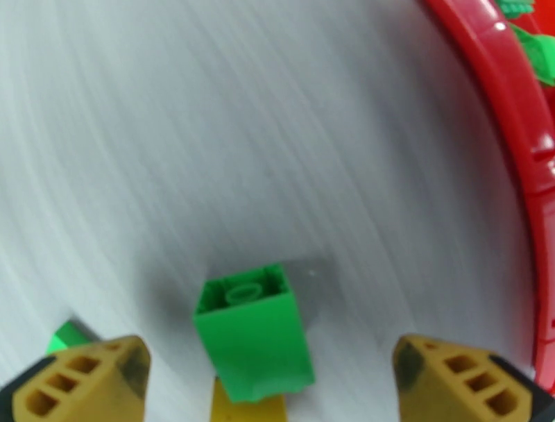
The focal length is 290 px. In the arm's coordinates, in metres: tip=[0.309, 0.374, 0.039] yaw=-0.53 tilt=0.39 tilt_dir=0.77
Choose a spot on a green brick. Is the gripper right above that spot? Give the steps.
Green brick: at (253, 340)
Spot straight below the gripper: (281, 357)
Offset right in the image ≈ -0.010 m
Offset up in the image ≈ 0.011 m
Image right, in the arm's axes = (cos(yaw), sin(yaw)) = (cos(-0.53), sin(-0.53)) = (0.863, -0.506)
Image up, in the arm's axes = (-sin(yaw), cos(yaw)) = (0.506, 0.863)
Move = offset right × image right + offset up × image up = -0.010 × (0.863, -0.506) + 0.011 × (0.506, 0.863) = (-0.003, 0.015) m
New position = tip + move = (0.309, 0.374) + (-0.003, 0.015) = (0.306, 0.389) m
Distance to move = √((-0.003)² + 0.015²) = 0.015 m
Lined up (within 0.02 m)? 0.015 < 0.02, so yes
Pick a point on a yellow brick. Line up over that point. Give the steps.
Yellow brick: at (246, 409)
Spot straight below the gripper: (281, 357)
Offset right in the image ≈ -0.014 m
Offset up in the image ≈ -0.031 m
Image right, in the arm's axes = (cos(yaw), sin(yaw)) = (cos(-0.53), sin(-0.53)) = (0.863, -0.506)
Image up, in the arm's axes = (-sin(yaw), cos(yaw)) = (0.506, 0.863)
Move = offset right × image right + offset up × image up = -0.014 × (0.863, -0.506) + (-0.031) × (0.506, 0.863) = (-0.028, -0.020) m
New position = tip + move = (0.309, 0.374) + (-0.028, -0.020) = (0.281, 0.354) m
Distance to move = √((-0.028)² + (-0.020)²) = 0.034 m
Lined up before the move (within 0.02 m)? 0.034 ≥ 0.02, so no
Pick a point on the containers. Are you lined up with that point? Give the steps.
Containers: at (509, 111)
Spot straight below the gripper: (281, 357)
Offset right in the image ≈ 0.099 m
Offset up in the image ≈ 0.092 m
Image right, in the arm's axes = (cos(yaw), sin(yaw)) = (cos(-0.53), sin(-0.53)) = (0.863, -0.506)
Image up, in the arm's axes = (-sin(yaw), cos(yaw)) = (0.506, 0.863)
Move = offset right × image right + offset up × image up = 0.099 × (0.863, -0.506) + 0.092 × (0.506, 0.863) = (0.132, 0.029) m
New position = tip + move = (0.309, 0.374) + (0.132, 0.029) = (0.441, 0.403) m
Distance to move = √(0.132² + 0.029²) = 0.135 m
Lined up (within 0.02 m)? 0.135 ≥ 0.02, so no
